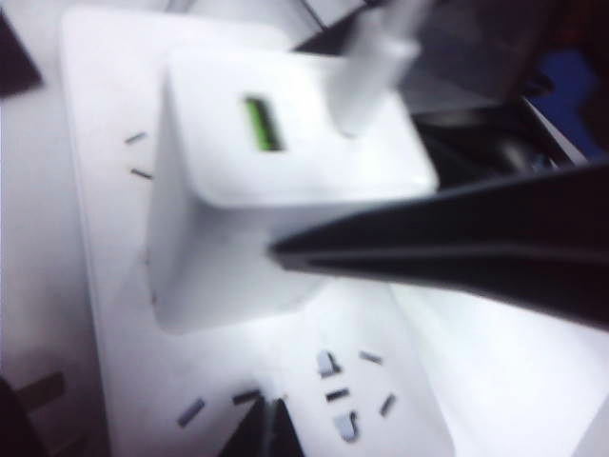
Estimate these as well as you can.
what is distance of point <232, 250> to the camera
Approx. 7.9 centimeters
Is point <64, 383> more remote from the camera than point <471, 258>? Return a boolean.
True
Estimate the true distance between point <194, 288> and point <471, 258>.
Approx. 5.6 centimeters
